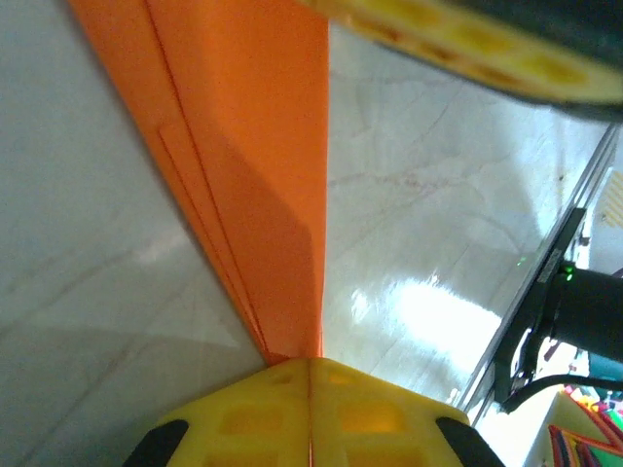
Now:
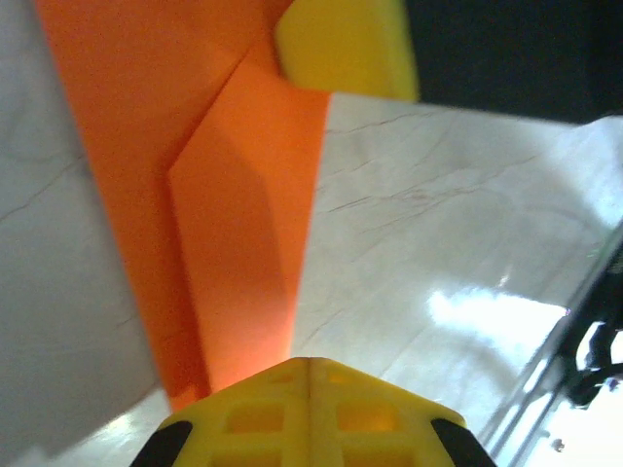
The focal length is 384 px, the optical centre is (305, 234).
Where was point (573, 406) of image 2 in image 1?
[499, 410]
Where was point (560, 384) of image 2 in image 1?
[490, 390]
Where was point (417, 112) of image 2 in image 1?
[423, 77]
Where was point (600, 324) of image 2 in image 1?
[528, 331]
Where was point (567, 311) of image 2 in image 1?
[504, 319]
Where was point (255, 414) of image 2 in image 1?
on the gripper
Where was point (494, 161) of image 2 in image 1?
[477, 155]
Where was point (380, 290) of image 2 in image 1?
[361, 293]
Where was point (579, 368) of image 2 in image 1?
[511, 374]
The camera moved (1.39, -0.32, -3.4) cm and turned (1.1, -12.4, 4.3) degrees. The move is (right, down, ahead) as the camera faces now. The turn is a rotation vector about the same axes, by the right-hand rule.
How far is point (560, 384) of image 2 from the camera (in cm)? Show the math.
Match in image 1: (490, 390)
Lens distortion: small
Without the rotation = (490, 390) rotated by (-1.1, 12.4, -4.3) degrees = (623, 403)
Parallax in x = 623 − 560 = 63 px
Pixels from centre = 623 − 305 = 318 px
Depth = (focal length × move right − pixels from centre × move ahead) ÷ parallax = (384 × 1.39 − 318 × (-3.4)) ÷ 63 = (533.76 − (-1081.2)) ÷ 63 = 1614.96 ÷ 63 = 25.6 cm
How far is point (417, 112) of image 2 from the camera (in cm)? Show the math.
Match in image 1: (423, 77)
Lens distortion: small
Without the rotation = (423, 77) rotated by (-1.1, 12.4, -4.3) degrees = (507, 59)
Parallax in x = 507 − 417 = 90 px
Pixels from centre = 507 − 305 = 202 px
Depth = (focal length × move right − pixels from centre × move ahead) ÷ parallax = (384 × 1.39 − 202 × (-3.4)) ÷ 90 = (533.76 − (-686.8)) ÷ 90 = 1220.56 ÷ 90 = 13.6 cm
